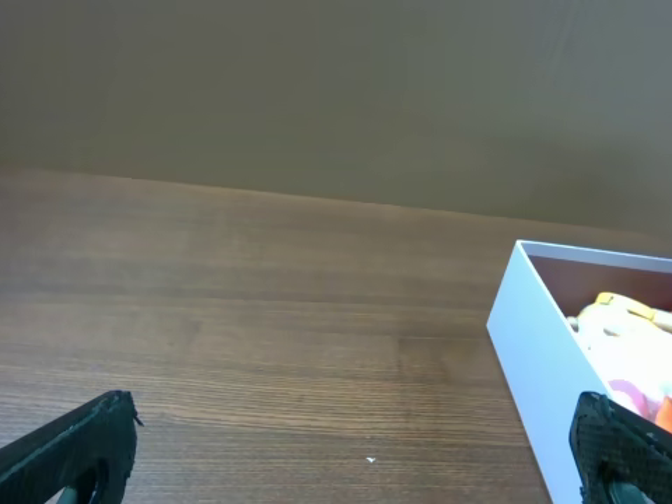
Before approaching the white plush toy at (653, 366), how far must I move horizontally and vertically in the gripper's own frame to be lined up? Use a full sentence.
The alignment correction needed for the white plush toy at (653, 366) in the gripper's frame is 0.194 metres right and 0.123 metres down.
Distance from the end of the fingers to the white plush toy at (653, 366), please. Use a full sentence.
The white plush toy at (653, 366) is located 0.281 metres from the end effector's fingertips.
